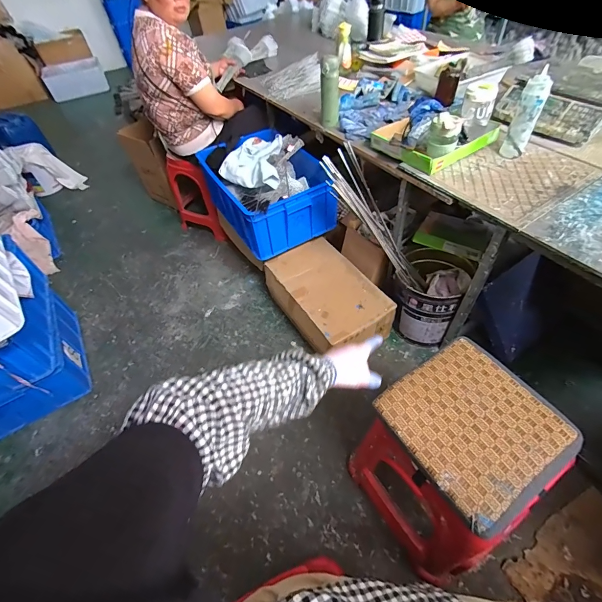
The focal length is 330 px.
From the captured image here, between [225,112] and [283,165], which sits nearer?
[283,165]

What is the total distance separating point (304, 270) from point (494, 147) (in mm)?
773

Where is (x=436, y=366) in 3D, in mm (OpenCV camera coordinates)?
(296, 144, 730)

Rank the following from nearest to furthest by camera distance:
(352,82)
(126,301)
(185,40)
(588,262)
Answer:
1. (588,262)
2. (185,40)
3. (352,82)
4. (126,301)

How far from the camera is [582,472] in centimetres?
103.1

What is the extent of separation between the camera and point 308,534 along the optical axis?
3.277 feet

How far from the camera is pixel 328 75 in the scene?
1060 millimetres

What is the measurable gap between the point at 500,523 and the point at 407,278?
842 mm

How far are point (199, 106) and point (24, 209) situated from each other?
3.415 ft

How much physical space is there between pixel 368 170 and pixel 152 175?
1.181 metres

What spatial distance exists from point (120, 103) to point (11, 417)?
1.668 m

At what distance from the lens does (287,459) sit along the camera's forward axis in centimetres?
114.1

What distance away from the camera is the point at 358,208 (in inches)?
45.56

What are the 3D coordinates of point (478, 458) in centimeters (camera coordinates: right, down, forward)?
(32.3, 28.6, 60.7)

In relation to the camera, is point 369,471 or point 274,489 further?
point 274,489

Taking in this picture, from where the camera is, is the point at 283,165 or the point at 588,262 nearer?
the point at 588,262

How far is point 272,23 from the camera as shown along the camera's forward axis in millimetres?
2104

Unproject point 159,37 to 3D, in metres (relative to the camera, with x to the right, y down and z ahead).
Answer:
(-0.492, -0.915, 1.162)

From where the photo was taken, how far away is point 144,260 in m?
1.789

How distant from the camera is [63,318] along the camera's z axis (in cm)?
141.9

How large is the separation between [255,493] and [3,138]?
235.8 centimetres

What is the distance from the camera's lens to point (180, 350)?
1.452m

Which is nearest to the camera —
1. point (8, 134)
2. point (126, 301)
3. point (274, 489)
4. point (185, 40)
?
point (274, 489)
